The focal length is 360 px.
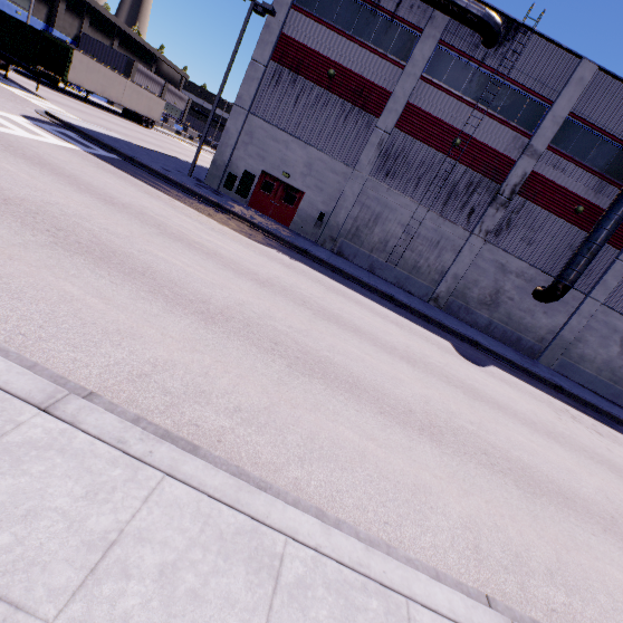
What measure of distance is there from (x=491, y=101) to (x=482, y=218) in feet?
20.2

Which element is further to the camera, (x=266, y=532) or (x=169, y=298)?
(x=169, y=298)

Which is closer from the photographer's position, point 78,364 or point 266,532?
point 266,532

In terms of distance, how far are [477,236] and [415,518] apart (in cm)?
1981

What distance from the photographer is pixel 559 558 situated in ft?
17.7

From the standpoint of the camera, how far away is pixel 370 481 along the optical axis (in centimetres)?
494

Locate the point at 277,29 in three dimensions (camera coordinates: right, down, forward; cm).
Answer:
(-186, -1555, 1983)

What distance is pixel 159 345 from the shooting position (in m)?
5.49

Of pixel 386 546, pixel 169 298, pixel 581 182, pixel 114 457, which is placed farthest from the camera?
pixel 581 182

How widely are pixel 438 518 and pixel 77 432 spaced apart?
4566 millimetres

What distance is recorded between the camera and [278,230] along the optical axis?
19726mm

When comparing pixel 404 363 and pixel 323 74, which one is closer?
pixel 404 363

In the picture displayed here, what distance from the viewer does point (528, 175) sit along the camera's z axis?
791 inches

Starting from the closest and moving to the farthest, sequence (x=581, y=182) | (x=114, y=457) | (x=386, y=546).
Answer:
(x=114, y=457), (x=386, y=546), (x=581, y=182)

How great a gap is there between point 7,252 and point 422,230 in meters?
20.1

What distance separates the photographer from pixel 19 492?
2623mm

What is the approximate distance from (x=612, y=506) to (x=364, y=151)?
1918cm

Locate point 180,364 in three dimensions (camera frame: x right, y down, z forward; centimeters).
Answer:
(-193, 78, 531)

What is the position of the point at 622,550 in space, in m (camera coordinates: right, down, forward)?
(5.80, 4.47, 6.50)

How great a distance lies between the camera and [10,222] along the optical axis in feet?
22.2

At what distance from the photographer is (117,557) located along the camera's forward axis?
2.54 metres

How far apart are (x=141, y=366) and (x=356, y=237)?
18960 mm

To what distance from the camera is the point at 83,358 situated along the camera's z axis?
450cm
